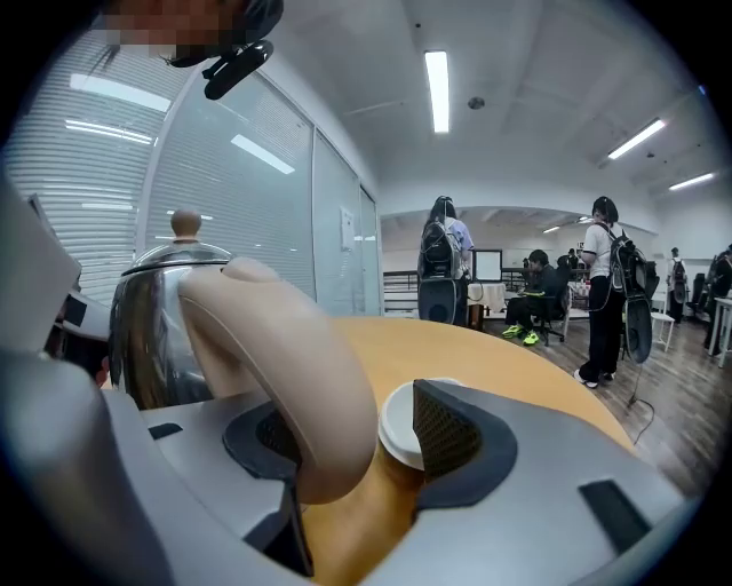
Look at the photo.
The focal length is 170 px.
Query: closer to camera: the spot at pixel x=432, y=165 or the spot at pixel x=343, y=283? Tell me briefly.
Result: The spot at pixel x=343, y=283, by the look of it.
Query: whats closer to the camera the spot at pixel x=320, y=167 or the spot at pixel x=344, y=223
Answer in a sentence.
Result: That would be the spot at pixel x=320, y=167.
Query: between the spot at pixel x=349, y=274 and the spot at pixel x=474, y=159 which is further from camera
Answer in a sentence.
Result: I think the spot at pixel x=474, y=159.
Query: Work out how far the spot at pixel x=429, y=183 is from the camera's viewpoint. Tell me briefly.
Result: Approximately 2.92 metres.
